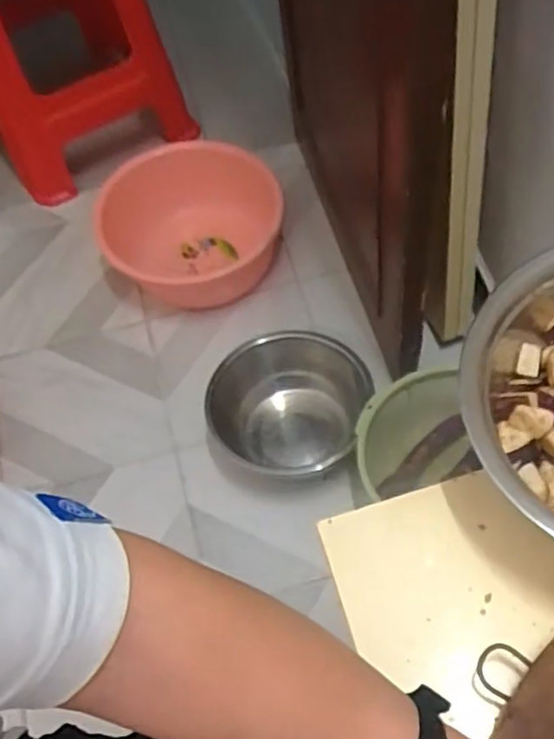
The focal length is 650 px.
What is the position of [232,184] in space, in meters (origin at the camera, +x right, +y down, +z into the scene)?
(-0.066, -0.306, 1.316)

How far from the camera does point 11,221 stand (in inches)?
58.34

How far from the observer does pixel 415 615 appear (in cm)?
44.5

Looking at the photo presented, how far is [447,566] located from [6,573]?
0.330m

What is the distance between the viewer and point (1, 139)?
4.774 feet

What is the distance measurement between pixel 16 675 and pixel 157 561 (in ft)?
0.227

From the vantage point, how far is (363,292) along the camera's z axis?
3.625ft

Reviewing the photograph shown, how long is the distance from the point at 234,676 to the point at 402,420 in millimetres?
880

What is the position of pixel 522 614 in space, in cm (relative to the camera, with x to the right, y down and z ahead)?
(18.1, 17.9, 43.6)

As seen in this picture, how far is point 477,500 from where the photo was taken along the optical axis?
1.607 ft

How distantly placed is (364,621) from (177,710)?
0.697 feet

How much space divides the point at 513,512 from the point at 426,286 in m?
0.530

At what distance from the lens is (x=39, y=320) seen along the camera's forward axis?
130.0cm

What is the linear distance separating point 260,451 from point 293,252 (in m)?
0.437

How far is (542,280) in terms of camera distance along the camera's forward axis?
51.1 centimetres

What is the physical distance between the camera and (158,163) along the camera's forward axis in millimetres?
1419

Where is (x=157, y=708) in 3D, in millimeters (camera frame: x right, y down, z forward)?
(-53, 149, 269)

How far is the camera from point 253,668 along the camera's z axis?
0.271 meters
